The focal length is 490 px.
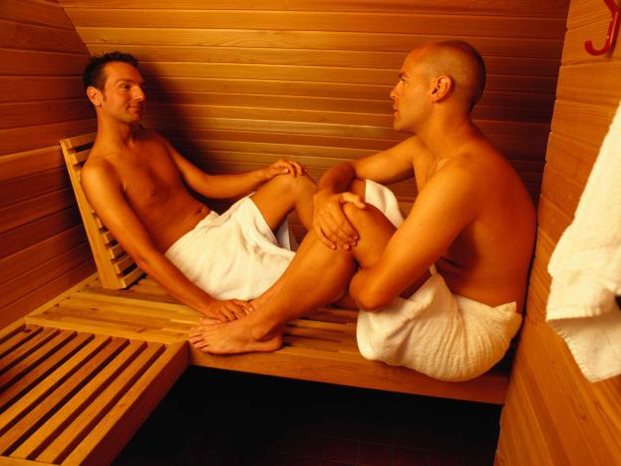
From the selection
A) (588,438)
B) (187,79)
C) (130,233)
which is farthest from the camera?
(187,79)

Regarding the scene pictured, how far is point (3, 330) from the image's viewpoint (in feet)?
6.01

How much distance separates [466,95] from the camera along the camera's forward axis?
1497 millimetres

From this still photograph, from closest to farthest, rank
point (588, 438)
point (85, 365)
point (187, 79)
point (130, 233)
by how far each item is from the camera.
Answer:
1. point (588, 438)
2. point (85, 365)
3. point (130, 233)
4. point (187, 79)

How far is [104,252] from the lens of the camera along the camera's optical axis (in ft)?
7.01

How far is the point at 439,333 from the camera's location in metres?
1.44

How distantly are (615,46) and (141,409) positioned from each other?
5.21ft

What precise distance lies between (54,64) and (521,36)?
191 cm

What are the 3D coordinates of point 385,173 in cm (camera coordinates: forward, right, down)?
(203, 31, -25)

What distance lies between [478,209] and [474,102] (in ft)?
1.32

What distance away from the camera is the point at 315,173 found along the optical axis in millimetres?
2746

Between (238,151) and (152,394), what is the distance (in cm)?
150

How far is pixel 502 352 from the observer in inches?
61.0

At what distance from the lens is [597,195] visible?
695mm

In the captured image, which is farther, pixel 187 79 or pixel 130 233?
pixel 187 79

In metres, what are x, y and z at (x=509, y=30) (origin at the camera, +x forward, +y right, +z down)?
(1.84, 0.75, -0.76)

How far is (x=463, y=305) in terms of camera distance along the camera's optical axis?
5.02ft

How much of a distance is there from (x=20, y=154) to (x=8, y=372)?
2.68ft

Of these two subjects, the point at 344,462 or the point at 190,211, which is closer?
the point at 344,462

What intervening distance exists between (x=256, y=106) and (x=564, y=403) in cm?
185

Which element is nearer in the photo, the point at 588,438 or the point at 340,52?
the point at 588,438

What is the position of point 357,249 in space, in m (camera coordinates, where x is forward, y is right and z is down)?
(1.50, 0.14, 0.05)

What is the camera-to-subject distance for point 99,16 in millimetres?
2106
